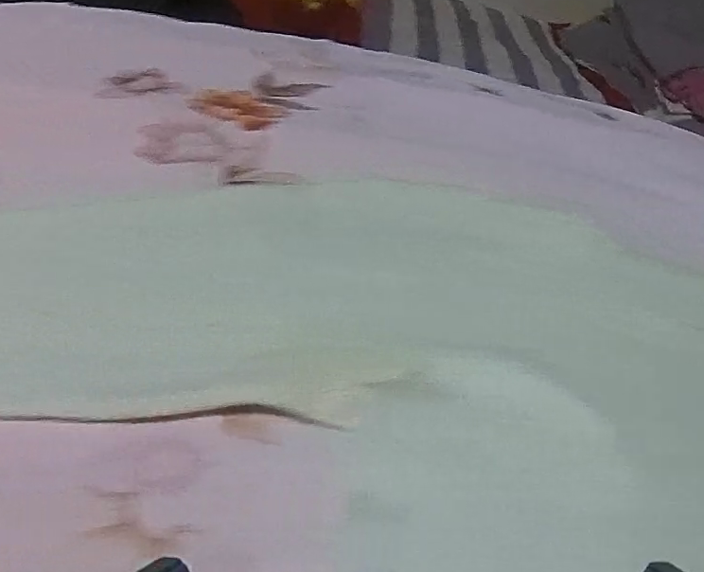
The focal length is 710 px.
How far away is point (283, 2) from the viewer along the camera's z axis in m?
1.143

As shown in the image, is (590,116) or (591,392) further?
(590,116)

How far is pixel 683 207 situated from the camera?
0.415 meters

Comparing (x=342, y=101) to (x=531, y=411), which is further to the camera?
(x=342, y=101)

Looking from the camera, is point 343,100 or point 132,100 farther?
point 343,100

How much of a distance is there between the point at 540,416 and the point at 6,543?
18.5cm

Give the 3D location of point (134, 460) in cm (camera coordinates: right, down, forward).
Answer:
(-6.7, 5.1, 20.2)

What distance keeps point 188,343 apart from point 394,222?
4.83 inches

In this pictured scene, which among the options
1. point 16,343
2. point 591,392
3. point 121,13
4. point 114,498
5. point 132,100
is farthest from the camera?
point 121,13

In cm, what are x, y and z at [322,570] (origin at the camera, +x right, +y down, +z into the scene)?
(-0.9, 7.9, 18.4)

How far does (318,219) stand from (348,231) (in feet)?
0.051

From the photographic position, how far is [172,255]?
11.05 inches

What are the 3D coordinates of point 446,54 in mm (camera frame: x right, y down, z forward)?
(182, -478, 1375)

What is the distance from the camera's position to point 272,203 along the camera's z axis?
32.1 cm

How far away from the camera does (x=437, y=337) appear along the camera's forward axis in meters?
0.269

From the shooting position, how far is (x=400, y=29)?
4.758ft

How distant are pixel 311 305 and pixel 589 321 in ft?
0.404

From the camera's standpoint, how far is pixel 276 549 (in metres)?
0.187

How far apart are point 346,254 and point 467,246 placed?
0.197 ft

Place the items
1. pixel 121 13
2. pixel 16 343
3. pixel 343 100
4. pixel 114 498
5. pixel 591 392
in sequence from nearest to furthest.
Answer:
pixel 114 498 < pixel 16 343 < pixel 591 392 < pixel 343 100 < pixel 121 13

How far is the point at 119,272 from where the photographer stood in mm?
267

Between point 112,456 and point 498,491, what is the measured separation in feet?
0.404

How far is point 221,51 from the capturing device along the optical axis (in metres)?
0.451
